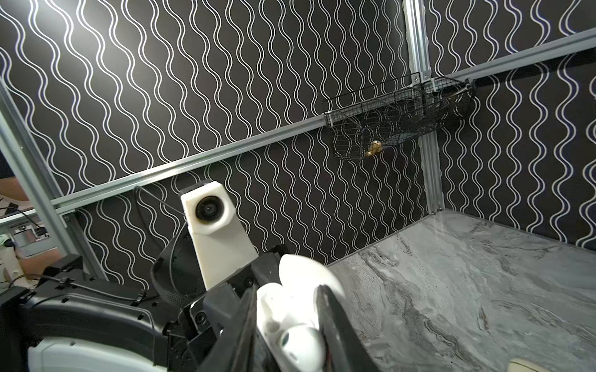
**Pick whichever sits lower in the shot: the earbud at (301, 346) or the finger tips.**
The earbud at (301, 346).

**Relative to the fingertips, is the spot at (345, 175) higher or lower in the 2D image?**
Higher.

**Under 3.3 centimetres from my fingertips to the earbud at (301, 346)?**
Yep.

